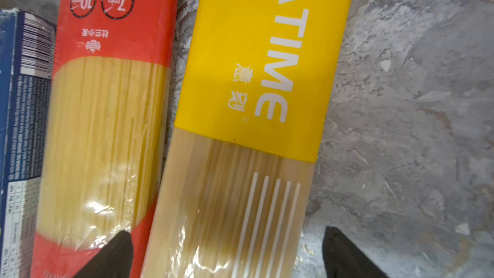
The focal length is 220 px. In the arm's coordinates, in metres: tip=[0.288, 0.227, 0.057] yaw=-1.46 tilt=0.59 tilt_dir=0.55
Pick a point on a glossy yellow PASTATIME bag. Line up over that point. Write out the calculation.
Glossy yellow PASTATIME bag: pixel (252, 94)
Spot straight below the gripper: (232, 223)
Gap right in the picture ≈ 0.011 m
Gap up in the picture ≈ 0.062 m
Picture right, in the arm's axes = (cos(yaw), sin(yaw)) = (cos(-1.46), sin(-1.46)) = (0.111, -0.994)
Picture up, in the arm's axes = (-sin(yaw), cos(yaw)) = (0.994, 0.111)
Move = gap right * picture right + gap up * picture up = 0.011 * (0.111, -0.994) + 0.062 * (0.994, 0.111) = (0.063, -0.004) m
Goal = tip + move = (0.288, 0.227) + (0.063, -0.004) = (0.351, 0.223) m
Length of the move = sqrt(0.063^2 + (-0.004)^2) = 0.063 m
Already lined up (within 0.02 m)? 0.063 >= 0.02, so no
